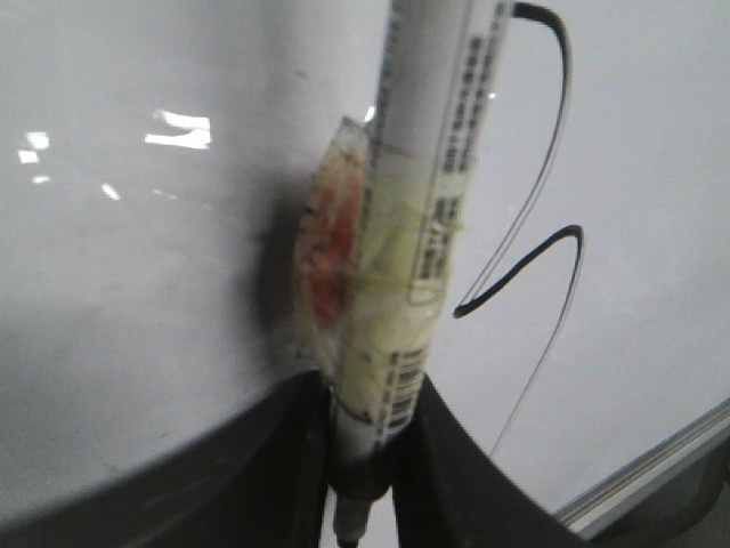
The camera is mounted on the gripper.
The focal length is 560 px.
closer one (the white marker located at column 427, row 170, pixel column 508, row 145): white marker located at column 427, row 170
viewer distance to pixel column 227, row 291 (centimeters): 10.4
pixel column 1, row 88 z distance from camera (centimeters): 7.5
distance camera to pixel column 186, row 298 (centimeters): 10.0
pixel column 8, row 135 camera distance (centimeters): 7.7
depth order pixel column 355, row 193 vs pixel column 649, row 127 - farther: pixel column 649, row 127
est. distance pixel column 186, row 298 to the white marker located at column 427, row 170 (centimeters): 5.7
